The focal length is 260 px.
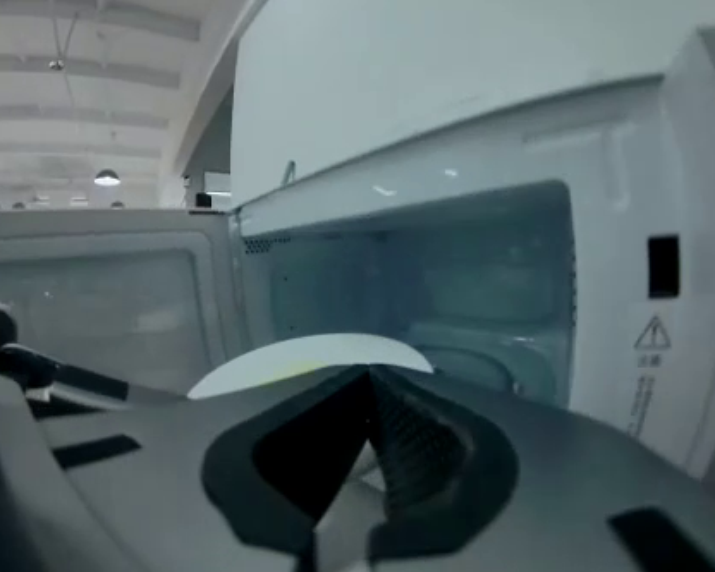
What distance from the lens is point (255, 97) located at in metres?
1.03

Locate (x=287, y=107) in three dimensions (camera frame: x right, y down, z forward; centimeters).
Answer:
(-27.4, -65.9, 81.6)

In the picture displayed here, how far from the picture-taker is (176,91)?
3068 mm

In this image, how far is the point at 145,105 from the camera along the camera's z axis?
3253mm

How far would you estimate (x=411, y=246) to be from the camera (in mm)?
416

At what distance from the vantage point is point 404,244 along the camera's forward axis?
42.3cm

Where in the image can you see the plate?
(286,366)

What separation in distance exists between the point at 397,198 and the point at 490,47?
1.601ft

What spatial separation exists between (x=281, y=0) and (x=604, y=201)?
1611 mm

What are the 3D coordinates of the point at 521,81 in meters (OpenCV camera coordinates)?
(0.278, -0.333, 0.302)

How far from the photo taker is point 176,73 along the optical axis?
9.193 feet

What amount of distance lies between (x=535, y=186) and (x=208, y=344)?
294 millimetres

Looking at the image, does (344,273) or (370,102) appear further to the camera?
(370,102)

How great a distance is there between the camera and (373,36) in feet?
1.61

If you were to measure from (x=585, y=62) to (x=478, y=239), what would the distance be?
0.34 meters

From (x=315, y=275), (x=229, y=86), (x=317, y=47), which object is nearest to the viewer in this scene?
(x=315, y=275)

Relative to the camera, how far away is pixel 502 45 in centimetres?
30.0

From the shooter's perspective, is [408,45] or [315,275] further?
[408,45]
